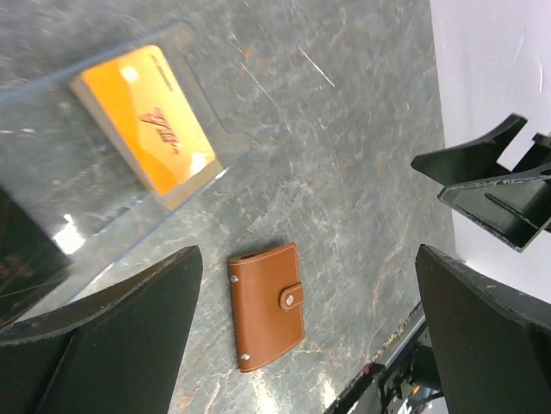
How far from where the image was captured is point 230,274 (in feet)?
1.087

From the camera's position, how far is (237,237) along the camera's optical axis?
342mm

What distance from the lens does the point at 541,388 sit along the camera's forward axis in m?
0.064

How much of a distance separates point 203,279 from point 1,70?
190 mm

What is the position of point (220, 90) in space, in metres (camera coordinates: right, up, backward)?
(-0.046, 0.100, -0.329)

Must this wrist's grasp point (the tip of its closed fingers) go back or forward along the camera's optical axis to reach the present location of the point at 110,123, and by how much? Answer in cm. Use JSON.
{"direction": "forward", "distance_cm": 9.0}

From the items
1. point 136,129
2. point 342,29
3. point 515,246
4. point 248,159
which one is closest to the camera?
point 136,129

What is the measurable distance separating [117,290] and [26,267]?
12.8 cm

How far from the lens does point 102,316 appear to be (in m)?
0.084

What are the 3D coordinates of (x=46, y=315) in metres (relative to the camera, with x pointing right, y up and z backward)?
(-0.050, -0.024, -0.088)

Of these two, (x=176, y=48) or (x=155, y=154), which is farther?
(x=176, y=48)

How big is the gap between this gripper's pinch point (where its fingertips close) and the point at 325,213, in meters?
0.289

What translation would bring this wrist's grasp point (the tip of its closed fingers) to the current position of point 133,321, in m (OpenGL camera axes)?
(-0.048, -0.009, 0.052)

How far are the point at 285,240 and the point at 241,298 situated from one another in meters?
0.083

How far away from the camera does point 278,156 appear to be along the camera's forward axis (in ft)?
1.240

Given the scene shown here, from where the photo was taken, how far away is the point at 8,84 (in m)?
0.227

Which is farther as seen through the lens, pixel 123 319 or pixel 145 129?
pixel 145 129

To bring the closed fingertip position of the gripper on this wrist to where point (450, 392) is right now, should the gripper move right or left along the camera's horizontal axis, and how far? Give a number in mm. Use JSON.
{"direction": "right", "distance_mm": 40}

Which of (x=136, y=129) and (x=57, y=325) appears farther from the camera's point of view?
(x=136, y=129)

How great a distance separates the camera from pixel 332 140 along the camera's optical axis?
0.442m

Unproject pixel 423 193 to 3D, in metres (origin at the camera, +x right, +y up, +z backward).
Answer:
(0.256, 0.023, -0.623)

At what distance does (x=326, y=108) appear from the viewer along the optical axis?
0.432 metres

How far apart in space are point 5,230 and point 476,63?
738mm

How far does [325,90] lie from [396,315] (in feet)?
1.159

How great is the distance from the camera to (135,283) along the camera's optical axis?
0.354ft

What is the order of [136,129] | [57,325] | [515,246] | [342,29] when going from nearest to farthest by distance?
[57,325] → [136,129] → [515,246] → [342,29]

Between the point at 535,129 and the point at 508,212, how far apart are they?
0.461m
